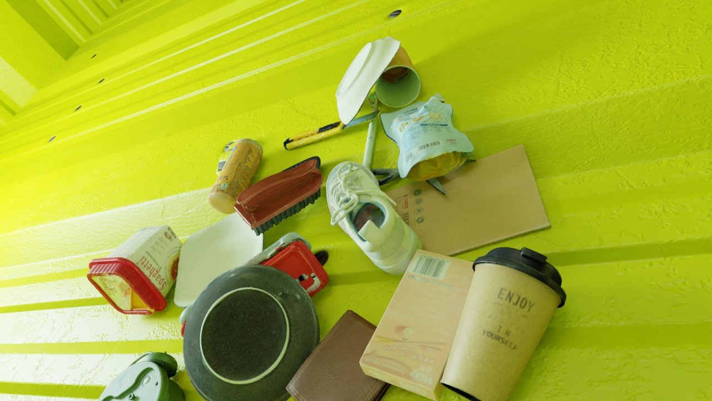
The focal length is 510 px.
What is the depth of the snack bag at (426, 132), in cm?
75.7
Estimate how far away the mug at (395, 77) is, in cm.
90.6
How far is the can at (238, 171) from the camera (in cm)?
94.2
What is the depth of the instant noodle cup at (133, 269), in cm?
84.6
